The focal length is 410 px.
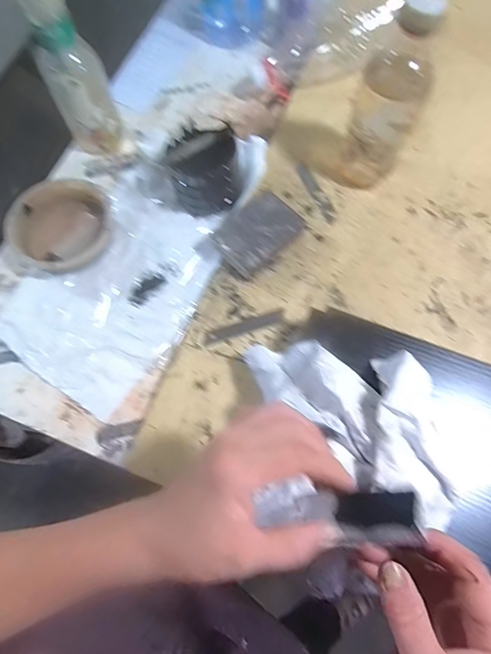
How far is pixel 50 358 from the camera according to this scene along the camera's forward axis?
19.26 inches

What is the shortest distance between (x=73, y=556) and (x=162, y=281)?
0.336 meters

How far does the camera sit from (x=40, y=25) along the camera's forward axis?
445 mm

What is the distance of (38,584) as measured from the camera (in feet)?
0.836

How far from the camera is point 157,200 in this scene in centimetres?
55.2

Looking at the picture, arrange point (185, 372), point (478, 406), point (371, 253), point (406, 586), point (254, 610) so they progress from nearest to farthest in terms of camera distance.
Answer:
point (406, 586), point (478, 406), point (185, 372), point (371, 253), point (254, 610)

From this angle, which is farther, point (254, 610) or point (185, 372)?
point (254, 610)

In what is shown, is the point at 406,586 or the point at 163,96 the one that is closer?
the point at 406,586

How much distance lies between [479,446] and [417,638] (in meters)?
0.227

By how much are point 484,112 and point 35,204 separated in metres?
0.632

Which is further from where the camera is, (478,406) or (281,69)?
(281,69)

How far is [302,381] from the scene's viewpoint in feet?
1.263

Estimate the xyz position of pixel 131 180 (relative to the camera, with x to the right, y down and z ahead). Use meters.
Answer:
(-0.157, -0.203, 0.568)

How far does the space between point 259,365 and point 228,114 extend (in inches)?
16.52

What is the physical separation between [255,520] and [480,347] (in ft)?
1.205

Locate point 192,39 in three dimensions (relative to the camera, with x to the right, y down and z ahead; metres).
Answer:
(-0.087, -0.476, 0.679)

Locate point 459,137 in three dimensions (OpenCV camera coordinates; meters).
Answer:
(0.296, -0.261, 0.566)

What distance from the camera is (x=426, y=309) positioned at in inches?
19.18

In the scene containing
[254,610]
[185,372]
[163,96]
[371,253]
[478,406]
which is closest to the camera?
[478,406]

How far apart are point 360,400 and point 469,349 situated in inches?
7.89

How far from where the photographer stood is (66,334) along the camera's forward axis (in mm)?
499

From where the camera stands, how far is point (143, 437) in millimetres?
446

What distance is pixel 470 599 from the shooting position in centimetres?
22.3
